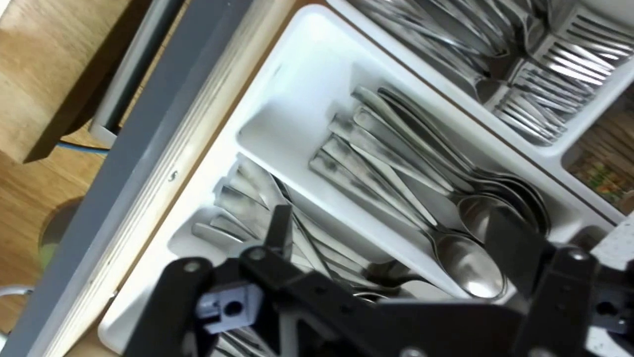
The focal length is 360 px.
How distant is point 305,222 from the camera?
0.338m

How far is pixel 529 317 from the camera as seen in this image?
0.079m

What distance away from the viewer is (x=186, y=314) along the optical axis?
88 mm

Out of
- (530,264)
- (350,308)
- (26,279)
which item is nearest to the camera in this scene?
(350,308)

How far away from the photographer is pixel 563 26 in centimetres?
26.9

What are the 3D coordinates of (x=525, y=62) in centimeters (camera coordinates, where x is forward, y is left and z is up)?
(28.2, -15.9, 9.1)

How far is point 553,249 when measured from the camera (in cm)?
12.5

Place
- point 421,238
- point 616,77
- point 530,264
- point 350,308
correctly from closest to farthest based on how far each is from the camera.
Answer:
point 350,308 → point 530,264 → point 616,77 → point 421,238

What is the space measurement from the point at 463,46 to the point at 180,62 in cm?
20.2

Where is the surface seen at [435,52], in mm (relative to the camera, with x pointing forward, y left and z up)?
(275, -87, 96)

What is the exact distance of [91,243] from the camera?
22.9cm

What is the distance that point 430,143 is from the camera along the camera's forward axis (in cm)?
30.6

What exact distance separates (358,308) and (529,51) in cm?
27.5

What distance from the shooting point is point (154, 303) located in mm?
92

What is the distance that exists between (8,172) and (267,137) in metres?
1.296

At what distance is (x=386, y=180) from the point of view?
1.050ft

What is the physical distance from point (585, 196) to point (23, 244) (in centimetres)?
158.7

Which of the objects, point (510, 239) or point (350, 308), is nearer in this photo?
point (350, 308)

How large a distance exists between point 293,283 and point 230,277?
28mm

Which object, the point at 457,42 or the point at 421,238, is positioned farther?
the point at 421,238

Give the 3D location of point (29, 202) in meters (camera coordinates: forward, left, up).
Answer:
(1.208, 0.964, -0.074)

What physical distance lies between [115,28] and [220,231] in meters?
0.190

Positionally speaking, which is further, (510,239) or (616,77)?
(616,77)
